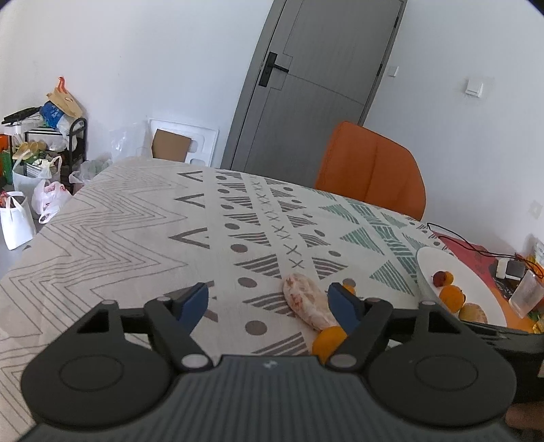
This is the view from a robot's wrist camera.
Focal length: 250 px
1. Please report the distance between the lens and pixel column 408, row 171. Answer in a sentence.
In this image, the depth of pixel column 408, row 171 is roughly 81.3 centimeters.
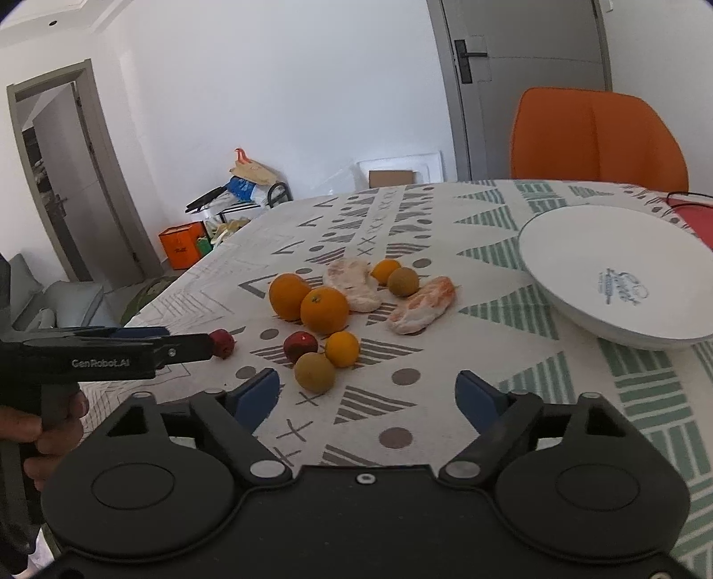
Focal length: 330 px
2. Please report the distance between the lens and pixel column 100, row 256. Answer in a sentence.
In this image, the depth of pixel column 100, row 256 is roughly 234.9 centimeters.
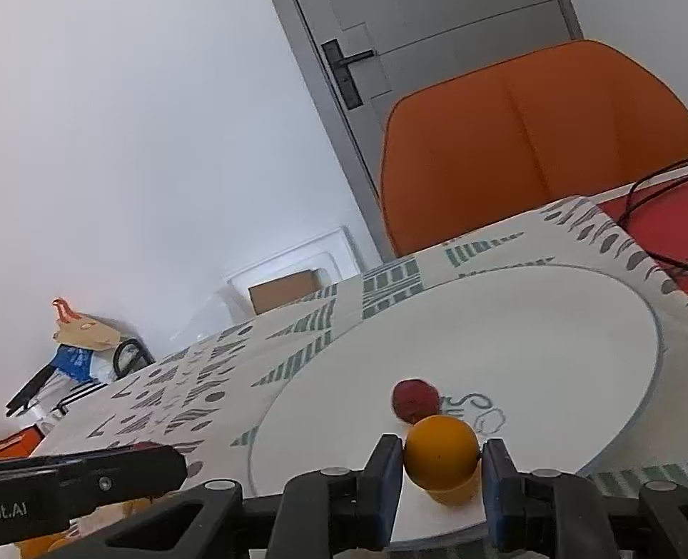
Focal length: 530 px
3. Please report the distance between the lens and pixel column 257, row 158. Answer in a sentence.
In this image, the depth of pixel column 257, row 158 is roughly 173.1 centimeters.
